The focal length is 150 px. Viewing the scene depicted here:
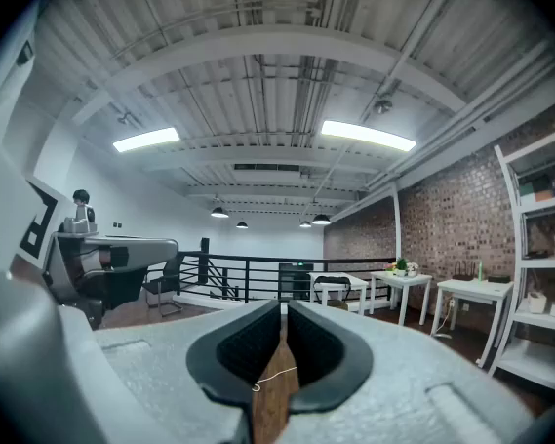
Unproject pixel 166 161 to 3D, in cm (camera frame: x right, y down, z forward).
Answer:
(-234.7, -128.5, 260.6)

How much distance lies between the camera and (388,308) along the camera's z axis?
2.14 meters

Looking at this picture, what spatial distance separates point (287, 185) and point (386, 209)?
9.187 ft

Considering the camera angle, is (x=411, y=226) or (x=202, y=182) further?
(x=202, y=182)

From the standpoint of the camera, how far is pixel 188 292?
2486 mm

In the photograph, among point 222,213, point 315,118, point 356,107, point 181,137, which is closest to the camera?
point 356,107

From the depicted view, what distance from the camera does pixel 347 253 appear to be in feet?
16.33

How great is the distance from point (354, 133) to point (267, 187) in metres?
3.30

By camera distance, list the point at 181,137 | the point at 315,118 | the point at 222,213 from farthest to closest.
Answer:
the point at 222,213
the point at 181,137
the point at 315,118

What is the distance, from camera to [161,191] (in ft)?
11.66

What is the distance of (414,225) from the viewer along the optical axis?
211.4 cm

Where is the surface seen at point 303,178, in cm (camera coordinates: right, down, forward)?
(58.1, -98.2, 318.8)

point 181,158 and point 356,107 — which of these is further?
point 181,158

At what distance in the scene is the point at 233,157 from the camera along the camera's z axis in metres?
2.54

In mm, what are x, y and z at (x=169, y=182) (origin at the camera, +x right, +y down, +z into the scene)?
(-3154, -1151, 3729)

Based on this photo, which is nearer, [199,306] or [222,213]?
[199,306]

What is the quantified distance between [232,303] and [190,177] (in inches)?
141.53

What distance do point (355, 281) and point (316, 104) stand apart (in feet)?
7.83

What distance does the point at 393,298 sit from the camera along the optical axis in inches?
84.75

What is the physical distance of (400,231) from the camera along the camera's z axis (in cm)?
235.2

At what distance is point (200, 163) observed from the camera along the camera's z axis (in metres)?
2.64

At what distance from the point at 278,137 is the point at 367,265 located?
387.6 centimetres

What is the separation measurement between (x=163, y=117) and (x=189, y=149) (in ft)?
2.98
